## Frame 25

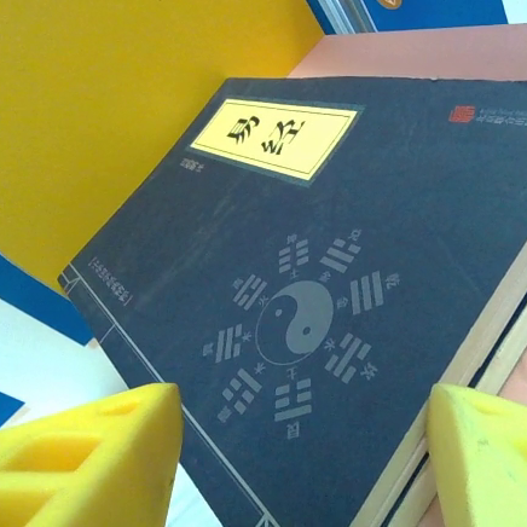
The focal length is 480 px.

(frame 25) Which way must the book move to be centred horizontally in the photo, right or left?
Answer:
left
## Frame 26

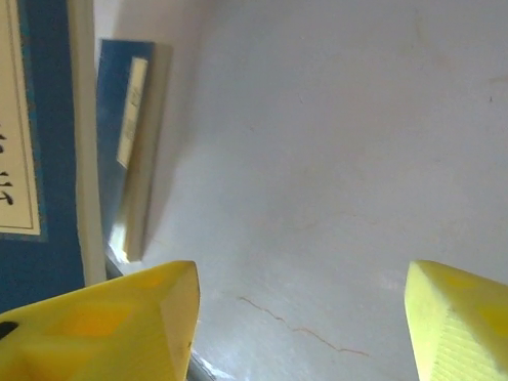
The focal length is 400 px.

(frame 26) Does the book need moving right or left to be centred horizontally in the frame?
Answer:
right
